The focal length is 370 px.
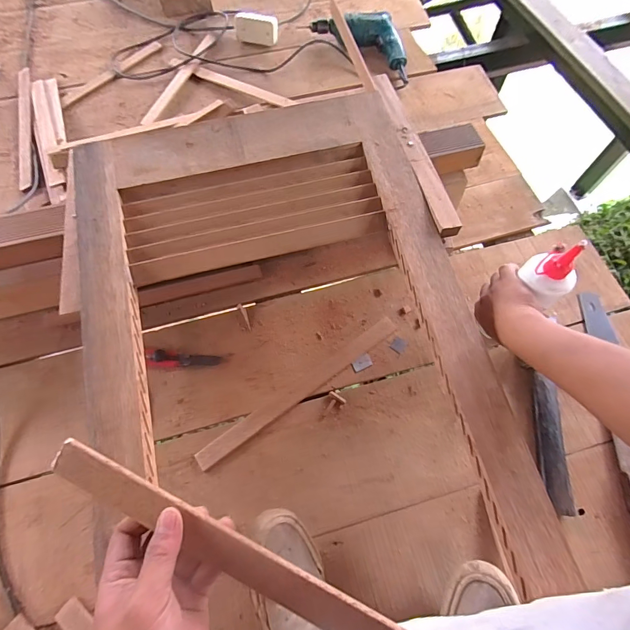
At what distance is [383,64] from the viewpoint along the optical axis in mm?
933

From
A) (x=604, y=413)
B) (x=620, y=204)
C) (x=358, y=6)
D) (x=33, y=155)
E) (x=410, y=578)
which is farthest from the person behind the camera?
(x=620, y=204)

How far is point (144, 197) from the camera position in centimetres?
54.5

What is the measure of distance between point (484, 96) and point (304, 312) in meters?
0.742

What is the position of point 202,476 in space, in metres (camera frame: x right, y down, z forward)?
(-0.173, 0.247, 0.562)

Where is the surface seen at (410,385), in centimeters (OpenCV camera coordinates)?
(16.1, 11.9, 61.6)

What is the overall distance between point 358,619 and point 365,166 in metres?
0.556

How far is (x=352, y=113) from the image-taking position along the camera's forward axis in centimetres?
59.3

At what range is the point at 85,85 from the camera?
2.994ft

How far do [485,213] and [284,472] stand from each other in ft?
2.078

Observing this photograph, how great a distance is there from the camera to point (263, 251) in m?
0.543

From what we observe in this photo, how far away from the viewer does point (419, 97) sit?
906 mm

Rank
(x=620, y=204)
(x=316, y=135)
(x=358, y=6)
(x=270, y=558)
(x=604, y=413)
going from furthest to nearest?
(x=620, y=204), (x=358, y=6), (x=316, y=135), (x=604, y=413), (x=270, y=558)

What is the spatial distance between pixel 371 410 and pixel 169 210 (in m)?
0.443

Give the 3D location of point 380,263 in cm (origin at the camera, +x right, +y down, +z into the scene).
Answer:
(12.9, -10.2, 72.5)

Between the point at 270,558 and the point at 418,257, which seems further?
the point at 418,257

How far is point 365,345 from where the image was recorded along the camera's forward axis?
64.7 cm

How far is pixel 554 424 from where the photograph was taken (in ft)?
1.884

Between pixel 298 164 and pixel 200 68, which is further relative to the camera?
pixel 200 68

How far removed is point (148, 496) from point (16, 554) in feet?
1.385

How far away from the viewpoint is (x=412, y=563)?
517mm

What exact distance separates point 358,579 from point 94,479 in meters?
0.396

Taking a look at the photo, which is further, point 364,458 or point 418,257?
point 364,458
